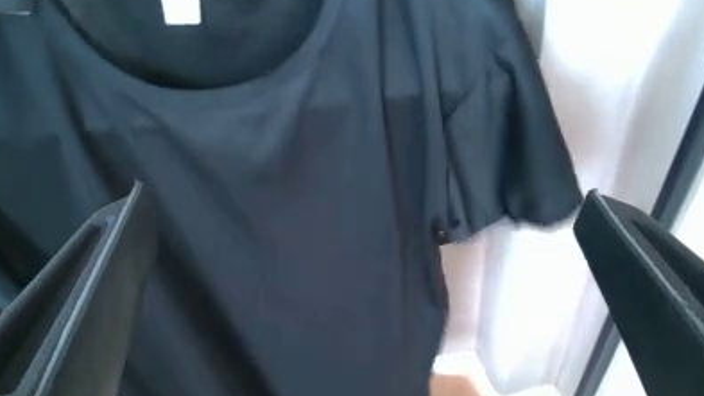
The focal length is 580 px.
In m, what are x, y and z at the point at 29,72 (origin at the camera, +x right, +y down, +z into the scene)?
(-0.193, -0.075, 0.336)

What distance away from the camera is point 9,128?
0.34 meters

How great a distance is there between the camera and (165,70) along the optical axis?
1.183 ft

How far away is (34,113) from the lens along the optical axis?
0.34 meters

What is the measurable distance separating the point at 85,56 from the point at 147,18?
4.4 centimetres

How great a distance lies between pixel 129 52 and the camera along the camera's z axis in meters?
0.35

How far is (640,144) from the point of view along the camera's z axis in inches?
28.33

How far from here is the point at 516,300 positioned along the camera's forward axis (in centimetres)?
97.5

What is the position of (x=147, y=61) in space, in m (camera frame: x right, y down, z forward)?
(-0.127, -0.084, 0.355)

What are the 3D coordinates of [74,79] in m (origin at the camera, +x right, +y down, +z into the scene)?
(-0.168, -0.071, 0.342)

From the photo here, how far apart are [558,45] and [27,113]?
0.53m

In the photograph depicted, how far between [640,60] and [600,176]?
0.605ft

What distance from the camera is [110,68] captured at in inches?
13.31

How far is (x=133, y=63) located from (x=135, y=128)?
39 mm

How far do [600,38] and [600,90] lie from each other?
0.07 meters

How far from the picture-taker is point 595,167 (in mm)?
779

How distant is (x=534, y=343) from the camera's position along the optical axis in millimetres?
1079
